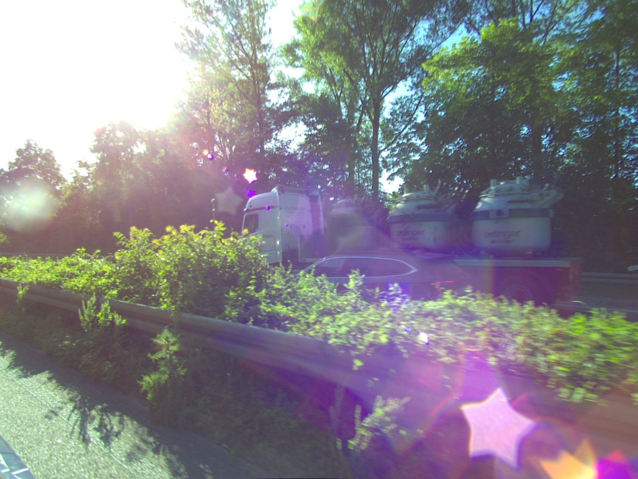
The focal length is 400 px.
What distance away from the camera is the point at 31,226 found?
181ft

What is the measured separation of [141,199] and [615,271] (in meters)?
35.6

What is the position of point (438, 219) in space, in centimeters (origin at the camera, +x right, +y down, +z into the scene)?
(337, -54, 1134)

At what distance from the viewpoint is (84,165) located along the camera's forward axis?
44240 millimetres

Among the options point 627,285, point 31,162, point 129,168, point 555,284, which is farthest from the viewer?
point 31,162

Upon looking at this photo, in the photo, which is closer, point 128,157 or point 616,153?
point 616,153

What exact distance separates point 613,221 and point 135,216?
38.8m

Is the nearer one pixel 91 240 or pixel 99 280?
pixel 99 280

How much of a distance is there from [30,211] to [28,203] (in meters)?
2.67

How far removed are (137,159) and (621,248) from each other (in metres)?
39.4

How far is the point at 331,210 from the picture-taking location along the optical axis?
47.2 feet

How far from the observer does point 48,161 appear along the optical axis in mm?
60833

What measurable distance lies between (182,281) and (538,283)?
536 cm

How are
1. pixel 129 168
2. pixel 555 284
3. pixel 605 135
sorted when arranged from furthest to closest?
pixel 129 168
pixel 605 135
pixel 555 284

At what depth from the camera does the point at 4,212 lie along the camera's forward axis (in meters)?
62.4

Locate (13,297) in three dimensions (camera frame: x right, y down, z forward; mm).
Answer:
(-6768, 1243, 8553)

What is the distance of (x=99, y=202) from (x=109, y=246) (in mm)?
4571

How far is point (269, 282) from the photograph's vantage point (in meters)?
5.34

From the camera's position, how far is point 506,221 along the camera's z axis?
10.4 metres

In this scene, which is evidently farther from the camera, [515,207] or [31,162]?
[31,162]

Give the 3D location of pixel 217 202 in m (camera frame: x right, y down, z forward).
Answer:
(-7.57, -2.66, 29.22)

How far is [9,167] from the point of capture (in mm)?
59451

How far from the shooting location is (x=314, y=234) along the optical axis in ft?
43.5
